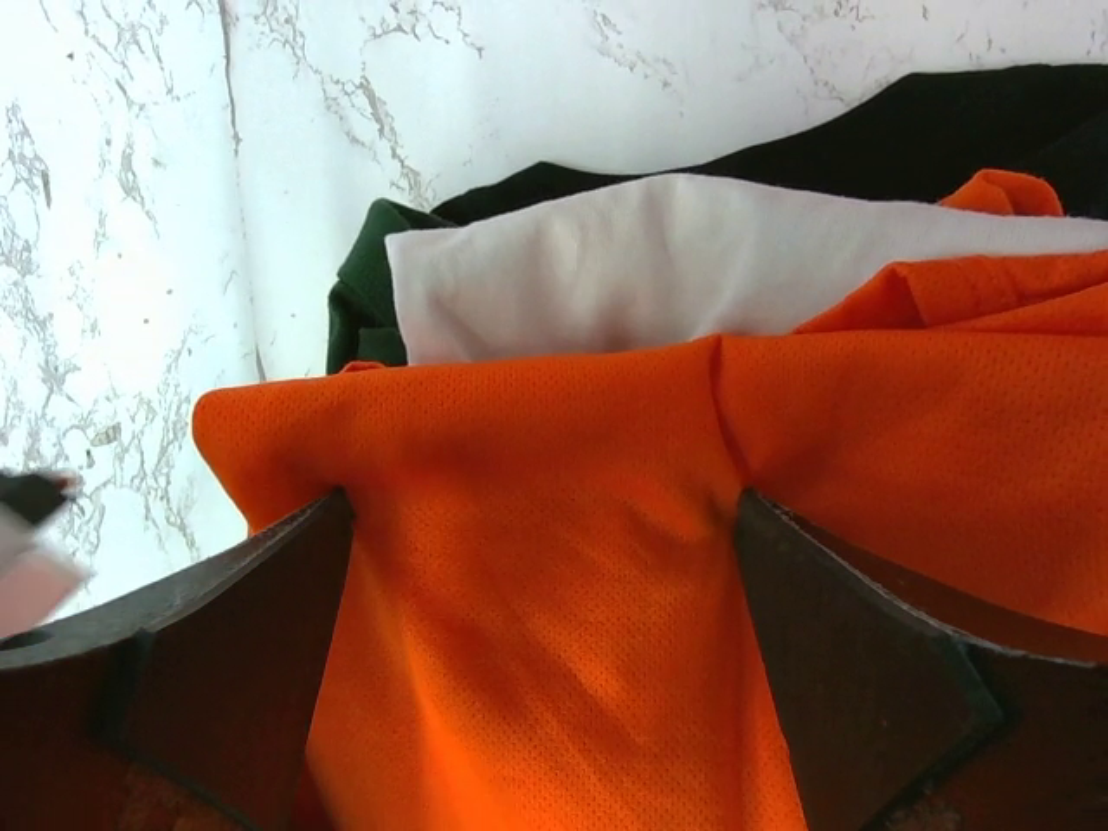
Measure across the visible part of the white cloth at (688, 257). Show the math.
Real size ≈ 13.5 cm
Endpoints: (396, 288), (1071, 218)
Size in pixels = √((1071 - 396)² + (288 - 218)²) = 679 px
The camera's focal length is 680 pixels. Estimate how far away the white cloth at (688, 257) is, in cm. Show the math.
Distance from the camera = focal length · real size / size in pixels = 680 · 13.5 / 679 = 13.5 cm
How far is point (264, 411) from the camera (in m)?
0.135
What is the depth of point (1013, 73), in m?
0.196
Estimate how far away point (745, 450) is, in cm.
13.6
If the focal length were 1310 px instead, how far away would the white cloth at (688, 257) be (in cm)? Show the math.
Distance from the camera = focal length · real size / size in pixels = 1310 · 13.5 / 679 = 26.0 cm
